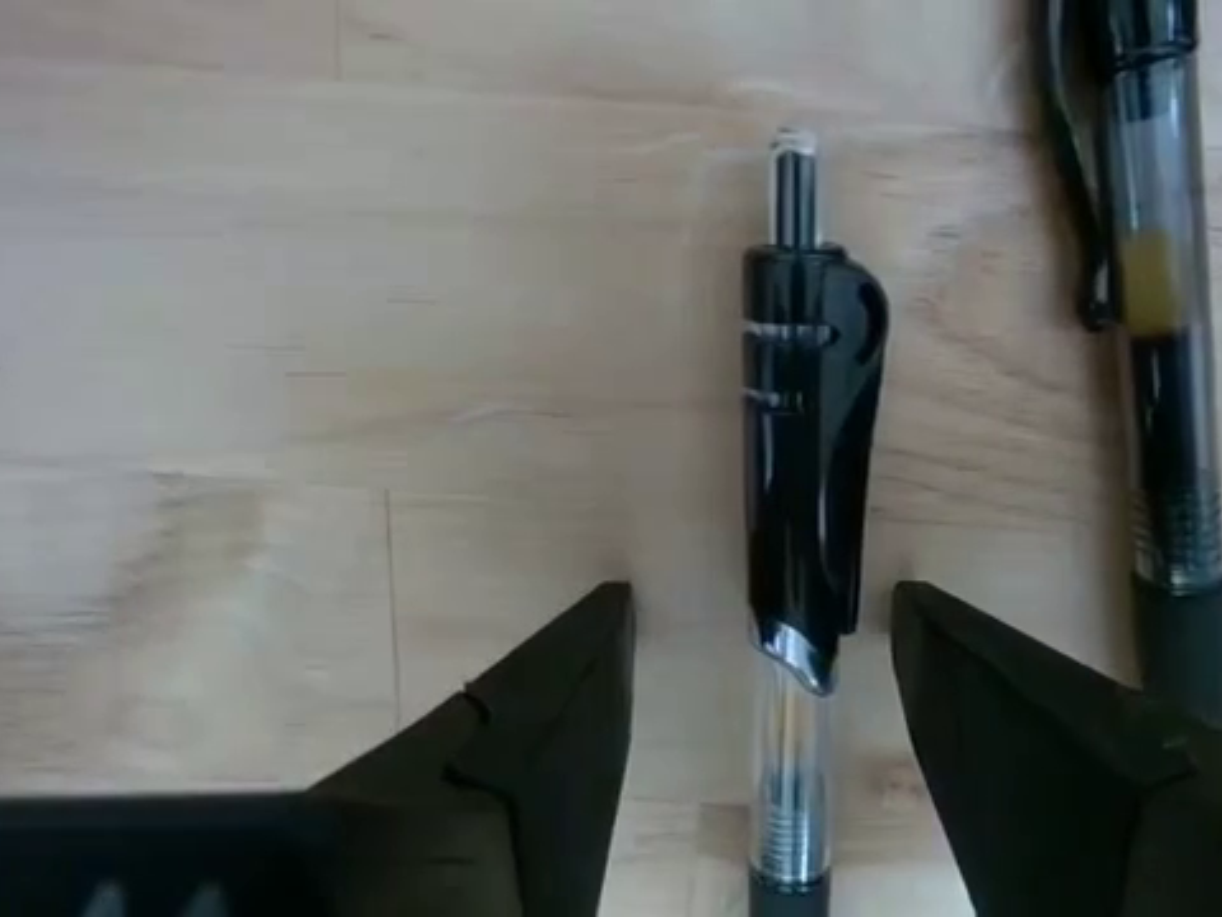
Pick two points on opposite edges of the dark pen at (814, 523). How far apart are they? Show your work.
Physical size ≈ 1.3 cm
Edge pixels: (747, 523), (861, 523)
Size in the image = 861 - 747 = 114 px
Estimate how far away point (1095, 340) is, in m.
0.094
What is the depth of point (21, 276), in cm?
8.9
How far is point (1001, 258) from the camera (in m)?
0.091
